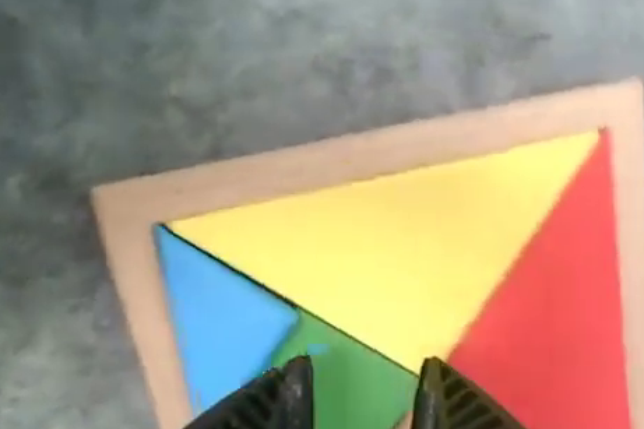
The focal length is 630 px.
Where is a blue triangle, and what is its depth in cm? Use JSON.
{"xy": [229, 324], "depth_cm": 13.3}
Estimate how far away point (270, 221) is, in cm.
13.2
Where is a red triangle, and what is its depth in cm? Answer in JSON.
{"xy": [542, 345], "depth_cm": 15.1}
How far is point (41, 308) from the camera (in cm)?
13.3
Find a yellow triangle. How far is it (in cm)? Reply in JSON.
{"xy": [397, 256], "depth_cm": 13.9}
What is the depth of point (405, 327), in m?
0.143
